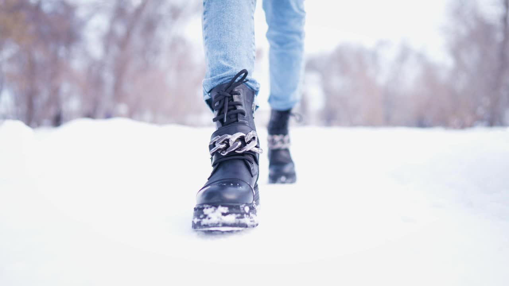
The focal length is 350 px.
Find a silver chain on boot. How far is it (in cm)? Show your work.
Pixel: (236, 143)
Edges: (208, 144), (257, 142)
Apparent size = sqrt((257 - 208)^2 + (144 - 142)^2) = 49 px
Real size: about 8.2 cm
Depth = focal length * real size / apparent size = 350 * 8.2 / 49 = 58.6 cm
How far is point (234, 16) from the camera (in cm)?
62.0
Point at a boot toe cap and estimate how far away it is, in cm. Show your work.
Pixel: (226, 192)
Edges: (196, 194), (253, 191)
Apparent size = sqrt((253 - 196)^2 + (194 - 191)^2) = 57 px
Real size: about 8.7 cm
Depth = focal length * real size / apparent size = 350 * 8.7 / 57 = 53.4 cm
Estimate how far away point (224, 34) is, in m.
0.62
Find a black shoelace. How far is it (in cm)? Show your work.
Pixel: (231, 116)
Edges: (232, 78), (233, 159)
Apparent size = sqrt((233 - 232)^2 + (159 - 78)^2) = 81 px
Real size: about 14.1 cm
Depth = focal length * real size / apparent size = 350 * 14.1 / 81 = 60.9 cm
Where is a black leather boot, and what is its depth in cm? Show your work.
Pixel: (230, 161)
Edges: (224, 230), (243, 70)
Apparent size = sqrt((243 - 224)^2 + (230 - 70)^2) = 161 px
Real size: about 26.9 cm
Depth = focal length * real size / apparent size = 350 * 26.9 / 161 = 58.5 cm
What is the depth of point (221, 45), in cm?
61.8
